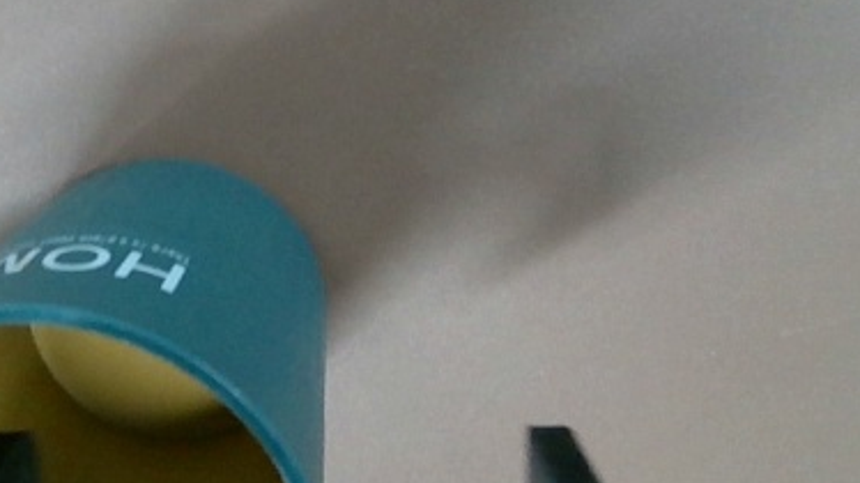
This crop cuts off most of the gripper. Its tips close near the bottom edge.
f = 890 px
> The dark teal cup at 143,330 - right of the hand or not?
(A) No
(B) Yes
(A)
